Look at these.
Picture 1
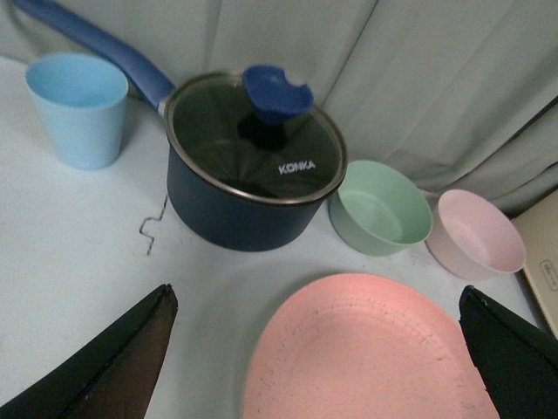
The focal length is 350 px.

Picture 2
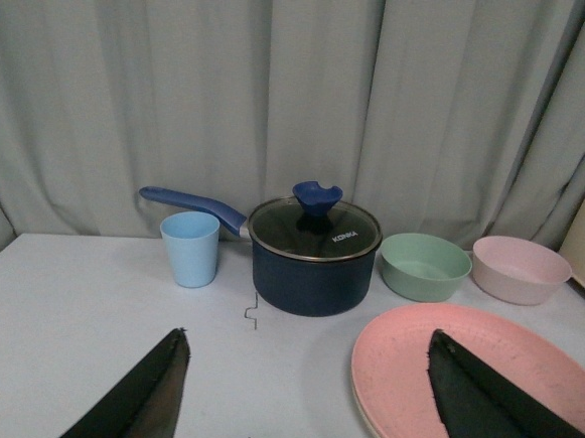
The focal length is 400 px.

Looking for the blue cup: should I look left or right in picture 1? Left
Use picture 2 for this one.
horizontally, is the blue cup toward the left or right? Left
